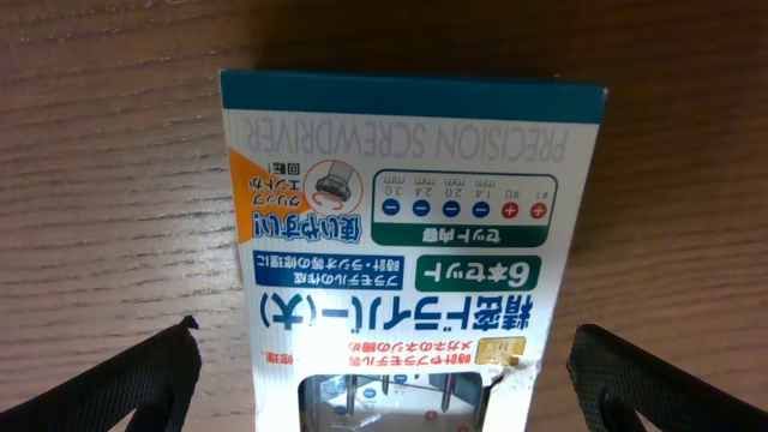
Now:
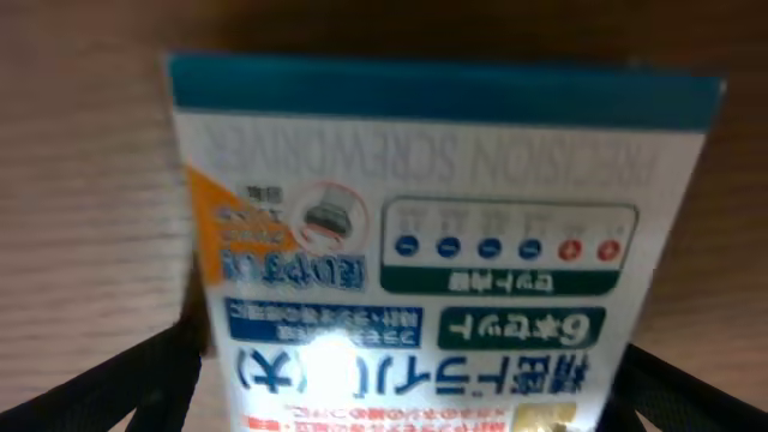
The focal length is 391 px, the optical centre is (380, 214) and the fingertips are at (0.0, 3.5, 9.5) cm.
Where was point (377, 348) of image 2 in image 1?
[369, 289]
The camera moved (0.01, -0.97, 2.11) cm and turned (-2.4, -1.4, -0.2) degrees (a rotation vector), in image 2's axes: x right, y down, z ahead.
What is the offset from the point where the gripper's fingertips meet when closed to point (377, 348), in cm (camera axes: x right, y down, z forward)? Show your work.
In image 1: (369, 289)
Lens distortion: small
Corrected for the turn = (369, 289) rotated by (2.4, 1.4, 0.2) degrees = (378, 272)
Parallax in y = 272 − 348 = -76 px
Pixels from centre = 272 − 214 = 58 px
Depth = (focal length × move down − pixels from centre × move ahead) / parallax = (391 × (-0.97) − 58 × 2.11) / (-76) = (-379.27 − 122.38) / (-76) = -501.65 / (-76) = 6.6 cm
Right of the camera = (x − centre x) × depth / focal length = (377 − 380) × 6.6 / 391 = -0.1 cm
Down from the camera = (y − centre y) × depth / focal length = (348 − 214) × 6.6 / 391 = 2.3 cm
Offset = (right, down, depth) − fingertips = (-0.1, 2.3, 6.6) − (0.0, 3.5, 9.5) = (-0.1, -1.2, -2.9) cm
If I closed now, would that point be between the fingertips? no
